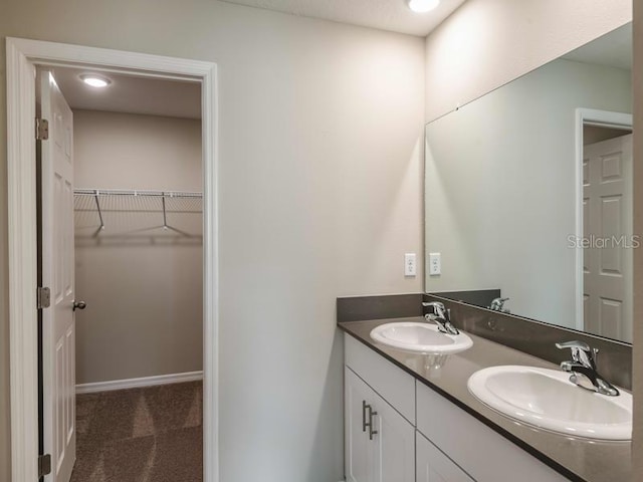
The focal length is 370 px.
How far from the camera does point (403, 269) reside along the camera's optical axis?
2031 millimetres

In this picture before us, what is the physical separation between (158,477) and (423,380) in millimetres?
1742

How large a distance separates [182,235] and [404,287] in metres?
2.19

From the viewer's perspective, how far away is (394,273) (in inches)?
79.3

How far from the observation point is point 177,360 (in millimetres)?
3379

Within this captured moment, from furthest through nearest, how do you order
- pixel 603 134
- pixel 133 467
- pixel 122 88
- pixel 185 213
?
pixel 185 213 → pixel 122 88 → pixel 133 467 → pixel 603 134

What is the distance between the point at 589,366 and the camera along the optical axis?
107 cm

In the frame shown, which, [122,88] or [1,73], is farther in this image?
[122,88]

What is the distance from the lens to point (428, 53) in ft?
6.63

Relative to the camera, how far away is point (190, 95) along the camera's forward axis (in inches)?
111

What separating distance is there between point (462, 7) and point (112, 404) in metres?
3.51

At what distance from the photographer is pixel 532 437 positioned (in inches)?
32.2

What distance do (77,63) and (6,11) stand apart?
300 millimetres

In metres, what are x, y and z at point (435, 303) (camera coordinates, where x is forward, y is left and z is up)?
(1.79, -0.55, -0.30)

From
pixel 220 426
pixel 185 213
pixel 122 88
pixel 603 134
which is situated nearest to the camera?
pixel 603 134

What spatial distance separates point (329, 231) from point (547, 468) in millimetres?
1312

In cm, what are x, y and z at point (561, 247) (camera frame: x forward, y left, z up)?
(134, -86, -2)

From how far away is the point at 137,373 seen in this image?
3.27 meters

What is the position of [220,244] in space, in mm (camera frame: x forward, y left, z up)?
(1728, 468, -16)

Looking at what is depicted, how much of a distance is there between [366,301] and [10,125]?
5.64 ft

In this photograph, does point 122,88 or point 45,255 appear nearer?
point 45,255

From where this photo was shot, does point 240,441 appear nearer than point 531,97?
No

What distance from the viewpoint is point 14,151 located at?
1.47 m
